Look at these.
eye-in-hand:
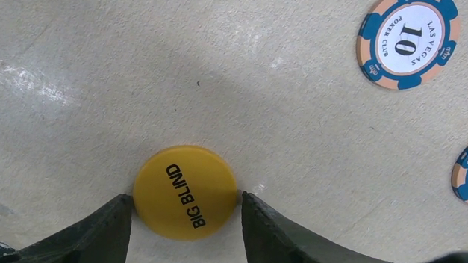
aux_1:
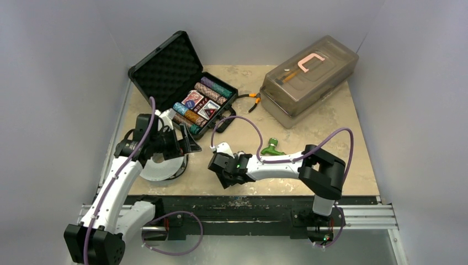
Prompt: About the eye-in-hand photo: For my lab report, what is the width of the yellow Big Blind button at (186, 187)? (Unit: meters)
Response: The width of the yellow Big Blind button at (186, 187) is 0.047 metres.

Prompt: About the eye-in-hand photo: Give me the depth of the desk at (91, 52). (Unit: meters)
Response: The image puts the desk at (91, 52) at a depth of 0.129 metres.

